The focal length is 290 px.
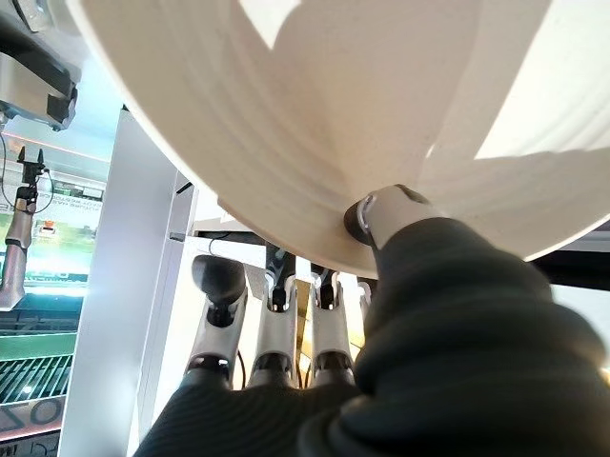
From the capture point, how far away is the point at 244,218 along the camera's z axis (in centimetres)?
9.8

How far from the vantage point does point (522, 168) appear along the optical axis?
125mm

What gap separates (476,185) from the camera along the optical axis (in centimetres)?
13.1

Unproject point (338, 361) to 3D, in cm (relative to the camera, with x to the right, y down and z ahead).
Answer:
(1.6, 4.9, 11.1)

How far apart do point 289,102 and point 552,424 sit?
114mm

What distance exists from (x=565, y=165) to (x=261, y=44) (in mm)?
129

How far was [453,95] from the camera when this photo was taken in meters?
0.125

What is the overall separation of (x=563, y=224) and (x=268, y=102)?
123mm

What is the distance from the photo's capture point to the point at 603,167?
0.112 meters

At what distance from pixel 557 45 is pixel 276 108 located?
0.112 metres

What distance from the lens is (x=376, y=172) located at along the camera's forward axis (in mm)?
132

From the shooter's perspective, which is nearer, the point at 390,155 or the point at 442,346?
the point at 442,346

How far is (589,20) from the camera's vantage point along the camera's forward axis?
110 mm

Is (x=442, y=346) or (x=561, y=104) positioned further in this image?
(x=561, y=104)

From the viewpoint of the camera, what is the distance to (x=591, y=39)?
4.32 inches

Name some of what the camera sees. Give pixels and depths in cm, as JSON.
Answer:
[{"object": "plate", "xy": [334, 125], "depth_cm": 12.4}]

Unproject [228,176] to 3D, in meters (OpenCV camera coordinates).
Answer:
(-0.023, -0.019, 0.097)
